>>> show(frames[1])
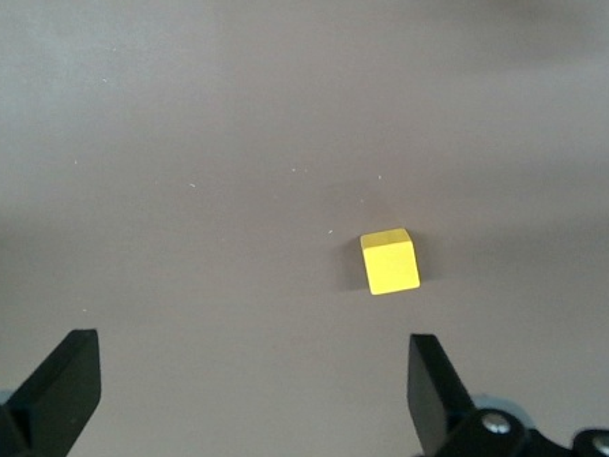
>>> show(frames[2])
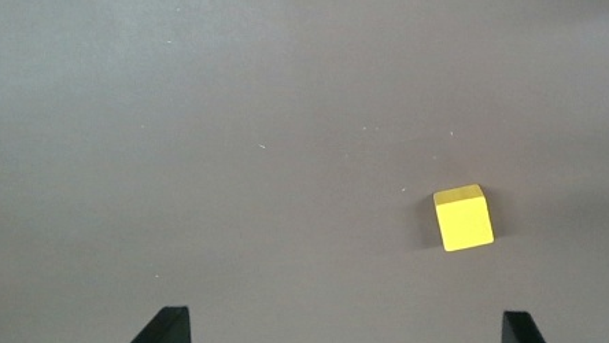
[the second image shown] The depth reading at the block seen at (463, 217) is 52 centimeters.
